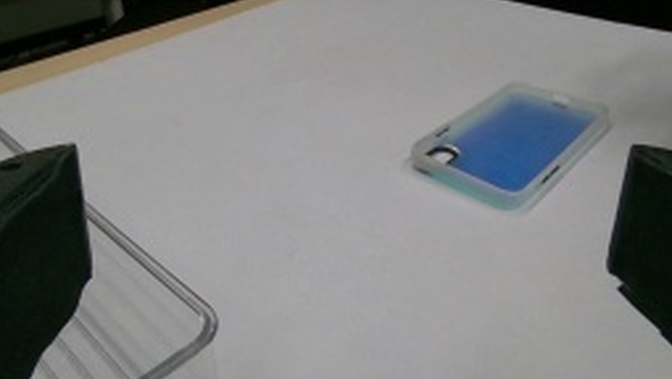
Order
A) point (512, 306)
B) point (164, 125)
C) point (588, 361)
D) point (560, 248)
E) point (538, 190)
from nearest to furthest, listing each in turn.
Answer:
point (588, 361) → point (512, 306) → point (560, 248) → point (538, 190) → point (164, 125)

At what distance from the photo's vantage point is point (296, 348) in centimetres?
23.8

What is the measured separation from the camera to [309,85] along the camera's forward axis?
0.45 meters

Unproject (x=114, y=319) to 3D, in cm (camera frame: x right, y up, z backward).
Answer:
(-9.0, -5.3, -23.1)

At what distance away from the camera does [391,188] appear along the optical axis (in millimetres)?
336

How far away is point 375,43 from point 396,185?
0.23 metres

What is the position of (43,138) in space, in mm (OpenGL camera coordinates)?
(-199, 35, -379)

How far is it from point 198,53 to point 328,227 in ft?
0.89

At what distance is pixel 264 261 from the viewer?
0.28m

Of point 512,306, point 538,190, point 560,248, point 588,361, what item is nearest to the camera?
point 588,361

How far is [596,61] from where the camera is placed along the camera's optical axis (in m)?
0.50

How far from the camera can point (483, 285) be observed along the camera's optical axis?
0.27 m

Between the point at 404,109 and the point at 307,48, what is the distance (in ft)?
0.46

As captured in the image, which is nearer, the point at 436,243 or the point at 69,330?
the point at 69,330

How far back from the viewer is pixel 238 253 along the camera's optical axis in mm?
286

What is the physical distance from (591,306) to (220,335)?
165mm

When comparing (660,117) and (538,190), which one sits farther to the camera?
(660,117)

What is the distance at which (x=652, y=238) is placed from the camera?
0.287 ft

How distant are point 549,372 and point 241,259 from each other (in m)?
0.15

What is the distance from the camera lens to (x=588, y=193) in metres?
0.33

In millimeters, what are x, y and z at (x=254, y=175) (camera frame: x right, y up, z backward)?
(-50, 9, -344)

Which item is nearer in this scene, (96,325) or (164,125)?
(96,325)

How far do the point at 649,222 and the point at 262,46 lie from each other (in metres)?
0.47
